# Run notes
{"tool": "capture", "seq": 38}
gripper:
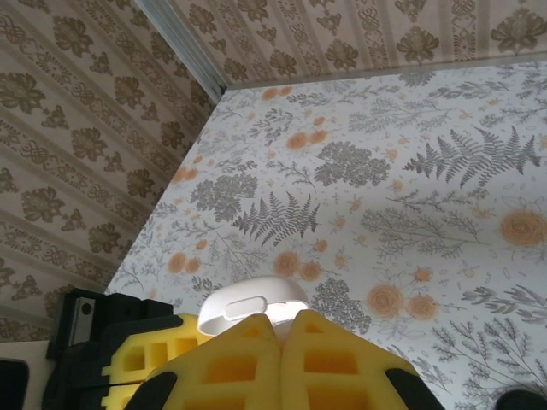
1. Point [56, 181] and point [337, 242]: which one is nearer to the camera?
point [337, 242]
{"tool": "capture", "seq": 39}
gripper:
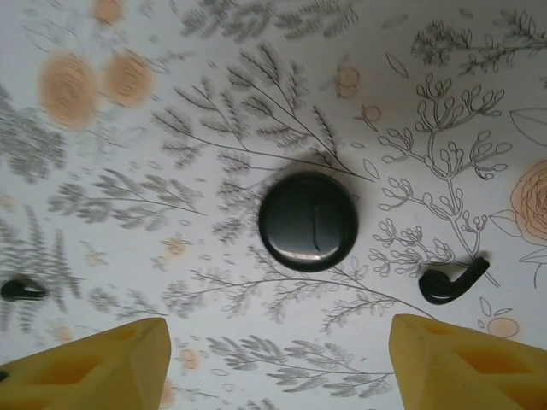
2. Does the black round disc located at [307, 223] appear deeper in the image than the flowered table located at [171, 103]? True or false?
false
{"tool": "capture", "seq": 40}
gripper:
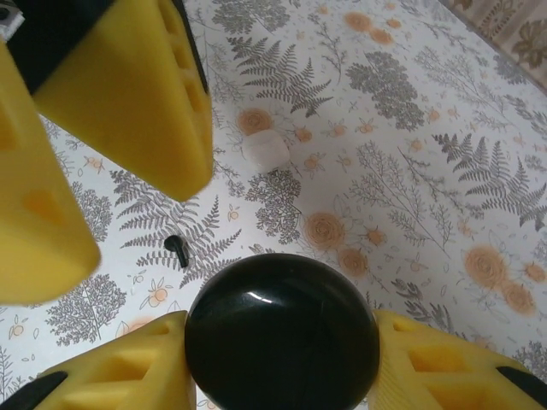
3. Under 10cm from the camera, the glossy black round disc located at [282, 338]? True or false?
true
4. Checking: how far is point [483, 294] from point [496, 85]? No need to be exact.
30cm
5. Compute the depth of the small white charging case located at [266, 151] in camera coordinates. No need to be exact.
35cm
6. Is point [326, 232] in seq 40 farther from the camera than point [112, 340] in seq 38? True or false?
true
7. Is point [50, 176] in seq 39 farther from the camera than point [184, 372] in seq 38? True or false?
true
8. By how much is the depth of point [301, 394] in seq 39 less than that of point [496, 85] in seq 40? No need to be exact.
26cm
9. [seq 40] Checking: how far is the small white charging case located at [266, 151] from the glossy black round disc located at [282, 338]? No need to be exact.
29cm
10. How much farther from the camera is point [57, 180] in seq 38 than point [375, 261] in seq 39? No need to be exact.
45cm
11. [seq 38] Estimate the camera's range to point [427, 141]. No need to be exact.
48cm
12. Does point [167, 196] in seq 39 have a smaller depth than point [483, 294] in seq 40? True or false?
true
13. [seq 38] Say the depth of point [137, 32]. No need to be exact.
70cm
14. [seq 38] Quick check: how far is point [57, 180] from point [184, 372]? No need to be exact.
68cm
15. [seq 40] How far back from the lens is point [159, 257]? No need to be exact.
31cm
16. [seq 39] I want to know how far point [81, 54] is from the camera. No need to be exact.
19cm
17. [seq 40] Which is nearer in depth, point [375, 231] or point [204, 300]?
point [204, 300]
